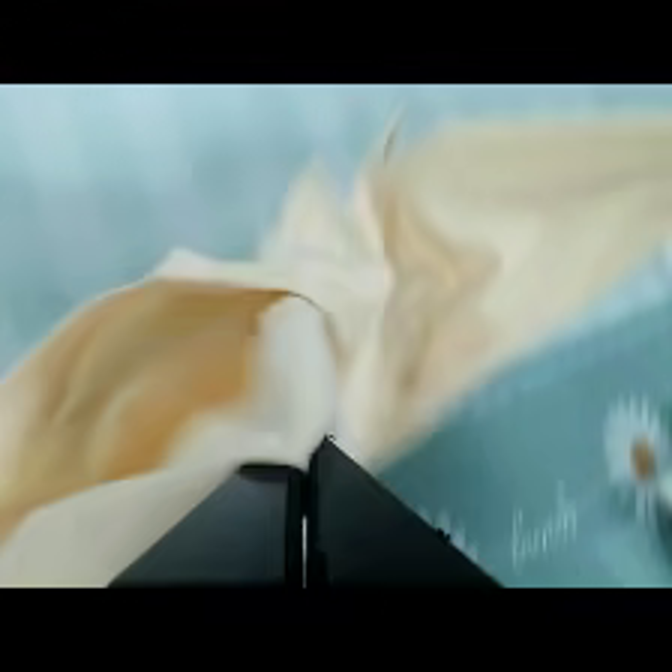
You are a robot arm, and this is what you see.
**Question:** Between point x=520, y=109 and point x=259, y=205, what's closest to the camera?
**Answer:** Point x=259, y=205.

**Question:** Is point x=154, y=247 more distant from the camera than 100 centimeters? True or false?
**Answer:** False.

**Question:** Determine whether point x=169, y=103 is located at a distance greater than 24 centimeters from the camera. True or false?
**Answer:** True.

